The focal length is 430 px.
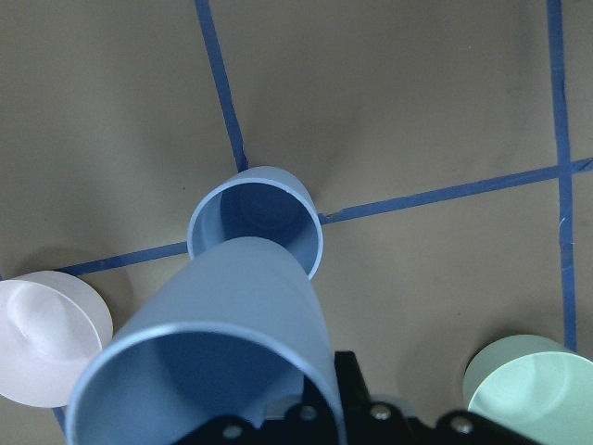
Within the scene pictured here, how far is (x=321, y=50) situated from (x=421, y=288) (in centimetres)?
20.9

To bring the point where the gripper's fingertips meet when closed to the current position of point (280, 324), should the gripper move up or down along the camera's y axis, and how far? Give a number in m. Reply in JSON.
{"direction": "up", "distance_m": 0.026}

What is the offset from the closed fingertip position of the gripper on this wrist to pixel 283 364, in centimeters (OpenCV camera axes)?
(-1.8, 0.6, 3.4)

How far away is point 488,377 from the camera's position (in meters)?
0.341

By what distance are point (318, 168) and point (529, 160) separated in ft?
0.536

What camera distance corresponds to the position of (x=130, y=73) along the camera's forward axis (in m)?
0.325

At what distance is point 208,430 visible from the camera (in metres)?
0.105

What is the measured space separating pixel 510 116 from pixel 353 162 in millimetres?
122

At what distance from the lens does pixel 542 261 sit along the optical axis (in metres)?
0.357

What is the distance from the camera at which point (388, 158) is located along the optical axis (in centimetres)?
33.6

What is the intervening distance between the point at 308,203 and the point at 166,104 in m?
0.154

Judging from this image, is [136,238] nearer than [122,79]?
No

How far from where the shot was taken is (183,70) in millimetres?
323

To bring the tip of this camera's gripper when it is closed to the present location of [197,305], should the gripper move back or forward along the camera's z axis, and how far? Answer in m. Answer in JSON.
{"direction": "back", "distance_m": 0.030}

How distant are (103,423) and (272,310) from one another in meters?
0.067

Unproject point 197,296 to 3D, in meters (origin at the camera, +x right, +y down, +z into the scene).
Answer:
(-0.032, 0.024, 0.138)

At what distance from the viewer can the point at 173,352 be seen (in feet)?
0.609

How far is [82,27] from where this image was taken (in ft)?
1.037

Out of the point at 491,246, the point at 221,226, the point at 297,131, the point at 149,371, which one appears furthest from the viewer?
the point at 491,246

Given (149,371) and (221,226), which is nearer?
(149,371)

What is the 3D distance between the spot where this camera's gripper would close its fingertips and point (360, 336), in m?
0.233

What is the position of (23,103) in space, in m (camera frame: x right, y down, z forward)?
(-0.214, -0.093, 0.334)

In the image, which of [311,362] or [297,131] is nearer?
[311,362]

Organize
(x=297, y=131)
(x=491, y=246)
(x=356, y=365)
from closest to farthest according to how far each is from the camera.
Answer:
1. (x=356, y=365)
2. (x=297, y=131)
3. (x=491, y=246)

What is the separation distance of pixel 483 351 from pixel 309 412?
315mm

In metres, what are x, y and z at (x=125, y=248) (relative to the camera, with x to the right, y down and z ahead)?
(-0.147, 0.022, 0.367)

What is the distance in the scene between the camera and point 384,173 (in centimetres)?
34.0
